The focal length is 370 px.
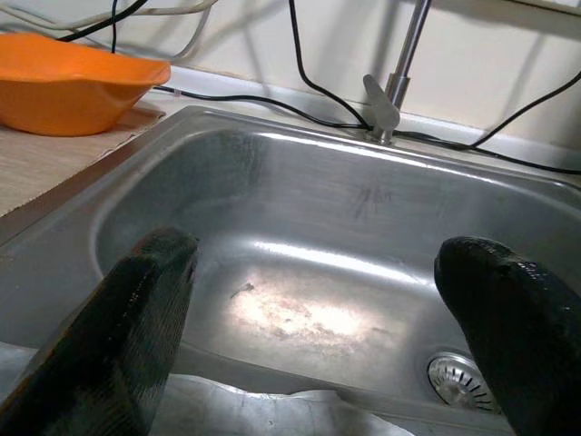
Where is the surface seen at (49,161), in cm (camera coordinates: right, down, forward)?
(-17.0, -3.7, 25.4)

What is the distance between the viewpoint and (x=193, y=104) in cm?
48.5

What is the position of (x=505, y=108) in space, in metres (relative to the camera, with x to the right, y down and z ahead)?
(0.311, -0.152, 0.526)

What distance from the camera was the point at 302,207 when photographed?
48.6 cm

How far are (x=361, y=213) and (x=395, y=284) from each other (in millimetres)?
113

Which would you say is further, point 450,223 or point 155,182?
point 450,223

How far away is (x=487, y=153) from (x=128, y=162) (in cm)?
48.7

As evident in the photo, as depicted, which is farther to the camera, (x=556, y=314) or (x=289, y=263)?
(x=289, y=263)

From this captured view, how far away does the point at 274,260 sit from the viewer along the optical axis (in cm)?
49.2

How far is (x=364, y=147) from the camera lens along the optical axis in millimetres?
458

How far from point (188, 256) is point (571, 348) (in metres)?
0.08

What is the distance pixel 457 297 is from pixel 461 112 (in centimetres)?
51.6

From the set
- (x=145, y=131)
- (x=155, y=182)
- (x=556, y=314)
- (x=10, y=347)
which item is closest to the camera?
(x=556, y=314)

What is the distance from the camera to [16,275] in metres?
0.15

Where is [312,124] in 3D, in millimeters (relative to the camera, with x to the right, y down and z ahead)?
(29, -122, 501)

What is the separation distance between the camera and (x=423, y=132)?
1.752ft

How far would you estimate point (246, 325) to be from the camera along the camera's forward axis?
0.40 m

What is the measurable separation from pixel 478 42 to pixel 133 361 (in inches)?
22.40

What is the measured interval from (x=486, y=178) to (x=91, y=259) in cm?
45.0

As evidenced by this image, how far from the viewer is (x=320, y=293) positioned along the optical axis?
46.6 centimetres

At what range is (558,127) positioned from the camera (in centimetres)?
53.3

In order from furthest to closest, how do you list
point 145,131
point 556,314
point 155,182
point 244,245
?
point 244,245 → point 145,131 → point 155,182 → point 556,314
